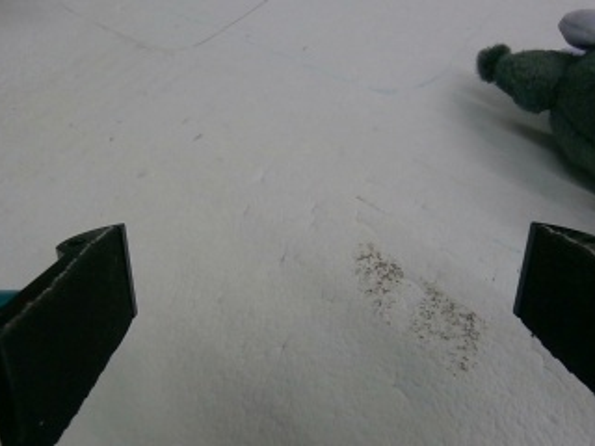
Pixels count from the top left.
Q: Depth reading at pixel (257, 333)?
A: The depth is 13.8 cm.
Q: Depth to pixel (395, 344), please.
A: Roughly 13.5 cm from the viewpoint.
Q: Could you estimate how far pixel (365, 331) is from the camera?
A: Maybe 13.8 cm.
